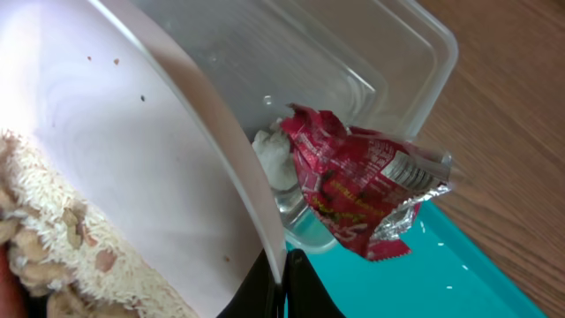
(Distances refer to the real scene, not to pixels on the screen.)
Give an estimate of the distance between point (387, 252) and point (65, 83).
15.7 centimeters
Give me the depth of point (307, 283).
6.8 centimeters
Length of the straight line joining point (364, 301) and point (260, 79)?
24.1 centimeters
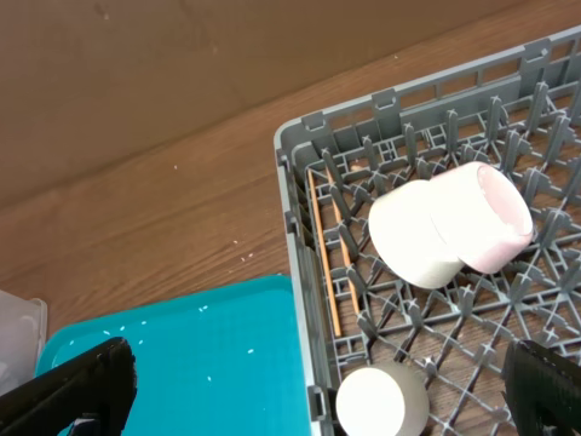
Give an estimate of the distance between point (490, 40) and point (487, 237).
41.0 centimeters
Give me the depth of point (522, 96).
49.7 centimeters
Length of the straight line joining point (9, 199) and point (16, 417)?
90.5 centimeters
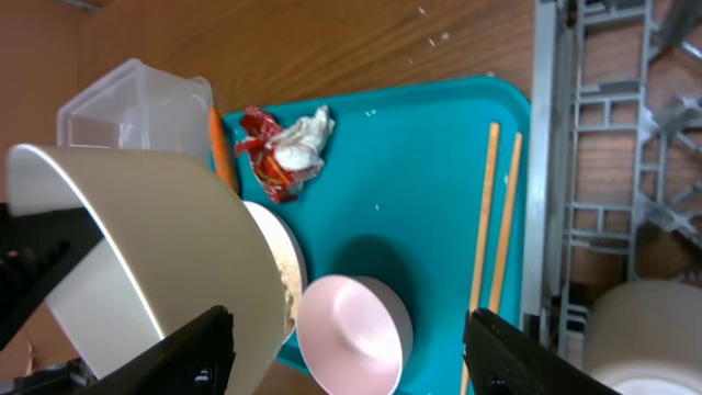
Give an estimate of the distance between point (328, 266) and point (121, 117).
54.3 centimeters
Give me the depth of point (348, 108).
37.1 centimeters
Length of the straight line joining point (411, 143) and point (646, 63)?
17.3 centimeters
